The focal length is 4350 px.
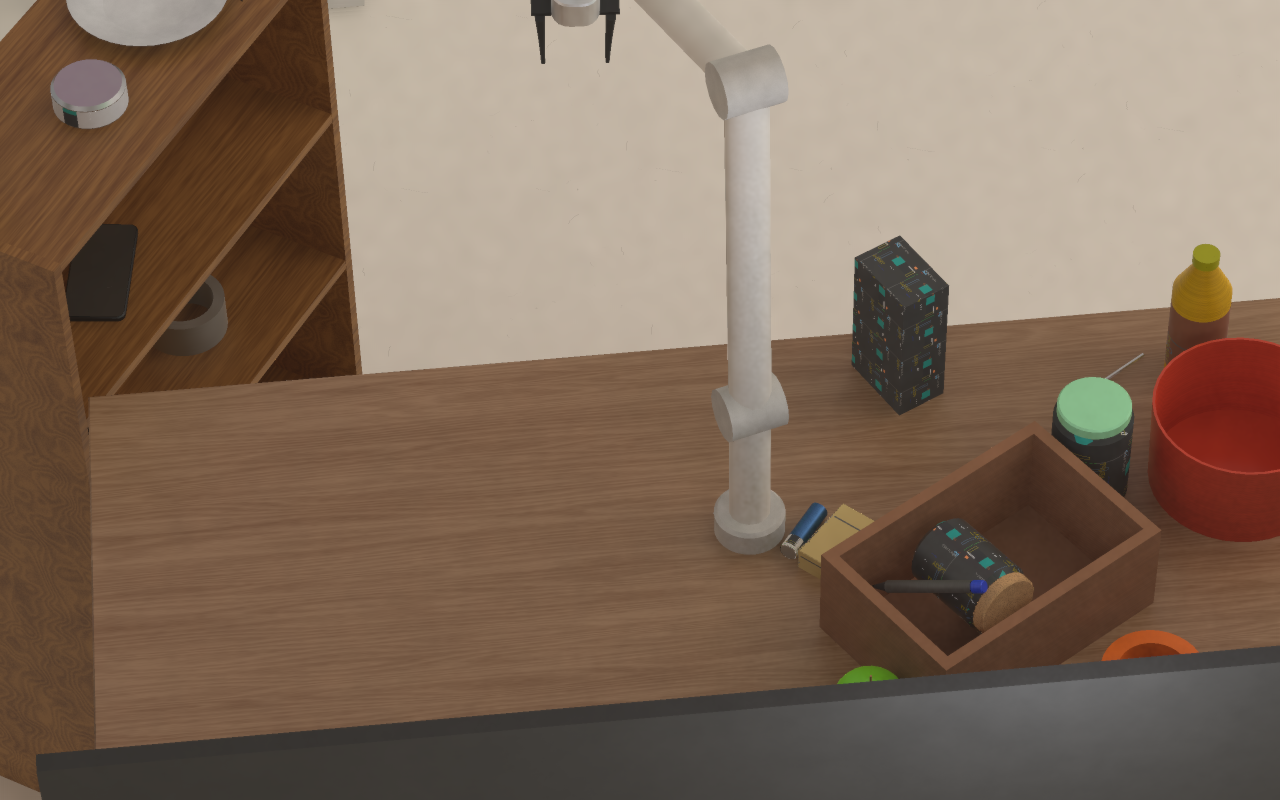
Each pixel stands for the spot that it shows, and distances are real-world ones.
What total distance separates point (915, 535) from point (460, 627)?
0.497m

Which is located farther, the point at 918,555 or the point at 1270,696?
the point at 918,555

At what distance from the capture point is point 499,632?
4.661m

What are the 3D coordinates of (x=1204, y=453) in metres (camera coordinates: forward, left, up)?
(4.810, -0.624, -0.059)

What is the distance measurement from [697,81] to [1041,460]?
1.839m

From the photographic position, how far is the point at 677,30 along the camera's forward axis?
4345mm

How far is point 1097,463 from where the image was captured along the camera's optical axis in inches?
184.63

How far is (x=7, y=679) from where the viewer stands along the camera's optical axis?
5.398 meters

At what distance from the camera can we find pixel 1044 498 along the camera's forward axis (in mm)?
4729

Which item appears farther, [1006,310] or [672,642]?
[1006,310]

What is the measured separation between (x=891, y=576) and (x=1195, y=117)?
187.0 centimetres

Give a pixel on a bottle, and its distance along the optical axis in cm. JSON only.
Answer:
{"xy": [1198, 303], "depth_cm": 478.1}

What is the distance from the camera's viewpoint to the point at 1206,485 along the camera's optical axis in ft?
15.335

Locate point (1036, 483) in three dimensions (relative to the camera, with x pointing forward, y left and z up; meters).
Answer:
(4.728, -0.431, -0.091)

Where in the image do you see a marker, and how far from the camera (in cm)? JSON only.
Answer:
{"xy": [933, 586], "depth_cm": 455.0}

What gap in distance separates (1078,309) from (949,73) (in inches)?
19.95

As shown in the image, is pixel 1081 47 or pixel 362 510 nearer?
pixel 362 510

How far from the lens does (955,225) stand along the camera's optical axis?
244.51 inches

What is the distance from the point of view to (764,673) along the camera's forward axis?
4.617 meters
